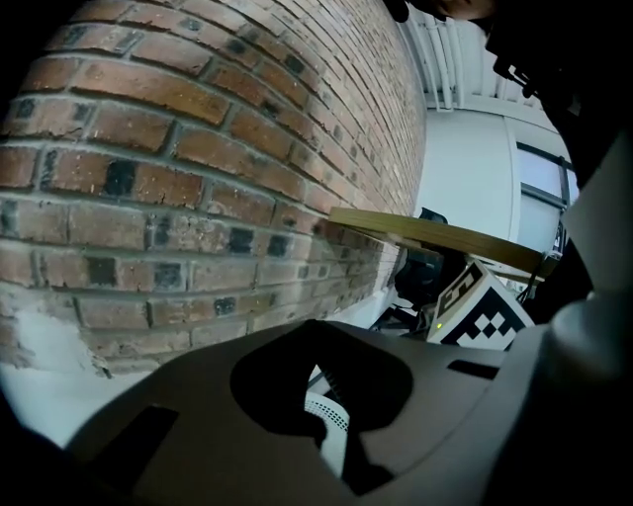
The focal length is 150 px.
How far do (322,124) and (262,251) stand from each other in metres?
0.299

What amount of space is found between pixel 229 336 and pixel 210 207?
0.251 metres

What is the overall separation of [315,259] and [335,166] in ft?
0.792

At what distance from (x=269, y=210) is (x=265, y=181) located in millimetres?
49

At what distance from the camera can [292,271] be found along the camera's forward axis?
0.336m

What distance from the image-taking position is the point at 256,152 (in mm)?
200

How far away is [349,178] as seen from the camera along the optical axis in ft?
1.298

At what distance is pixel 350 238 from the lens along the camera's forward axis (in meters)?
0.496

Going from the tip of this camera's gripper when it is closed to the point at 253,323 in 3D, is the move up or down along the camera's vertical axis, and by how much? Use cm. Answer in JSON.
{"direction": "down", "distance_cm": 11.0}

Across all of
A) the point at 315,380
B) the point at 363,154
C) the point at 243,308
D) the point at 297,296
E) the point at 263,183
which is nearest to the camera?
the point at 263,183

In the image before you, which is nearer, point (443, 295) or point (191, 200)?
point (443, 295)

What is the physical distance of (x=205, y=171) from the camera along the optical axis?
158 mm

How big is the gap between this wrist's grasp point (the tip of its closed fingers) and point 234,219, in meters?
0.191

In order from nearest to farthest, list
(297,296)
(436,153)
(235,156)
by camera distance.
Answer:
(235,156) < (297,296) < (436,153)

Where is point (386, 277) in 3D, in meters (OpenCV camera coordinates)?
(0.601, 0.234, 1.161)

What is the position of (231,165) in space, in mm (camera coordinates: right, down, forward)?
(-117, -120, 181)

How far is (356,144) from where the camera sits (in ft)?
1.226

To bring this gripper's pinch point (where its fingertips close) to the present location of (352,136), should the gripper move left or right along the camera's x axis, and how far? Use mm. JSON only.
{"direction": "right", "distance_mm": 99}

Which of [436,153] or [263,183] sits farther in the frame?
[436,153]

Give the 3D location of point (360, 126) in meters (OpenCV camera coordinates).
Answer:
(0.139, -0.369, 0.361)

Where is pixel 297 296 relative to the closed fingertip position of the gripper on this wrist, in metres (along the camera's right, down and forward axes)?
(-0.052, 0.071, 0.266)

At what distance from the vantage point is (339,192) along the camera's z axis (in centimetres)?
38.0

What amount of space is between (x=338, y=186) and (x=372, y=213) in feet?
0.513

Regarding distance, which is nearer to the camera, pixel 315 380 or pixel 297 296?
pixel 297 296

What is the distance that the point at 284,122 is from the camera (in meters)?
0.210

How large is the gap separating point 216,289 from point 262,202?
164 mm

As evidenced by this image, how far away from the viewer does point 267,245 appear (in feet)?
0.880
